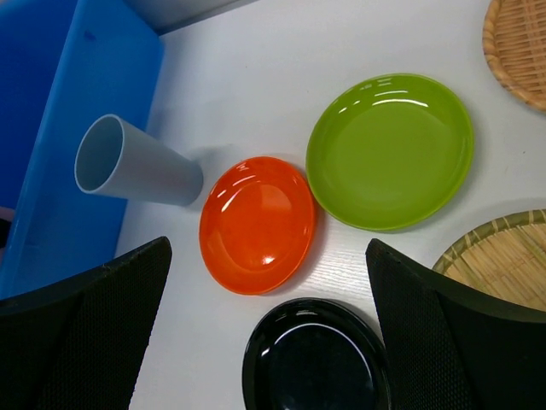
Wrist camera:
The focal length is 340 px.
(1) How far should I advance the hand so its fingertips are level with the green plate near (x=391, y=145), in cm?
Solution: ~16.2 cm
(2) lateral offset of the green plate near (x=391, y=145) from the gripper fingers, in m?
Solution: right: 0.108 m
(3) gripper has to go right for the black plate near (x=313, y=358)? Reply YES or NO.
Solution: YES
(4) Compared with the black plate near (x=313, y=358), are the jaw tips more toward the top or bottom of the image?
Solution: top
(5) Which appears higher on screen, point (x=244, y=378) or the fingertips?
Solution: the fingertips
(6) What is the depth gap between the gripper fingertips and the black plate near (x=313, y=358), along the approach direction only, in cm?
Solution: ~0.6 cm
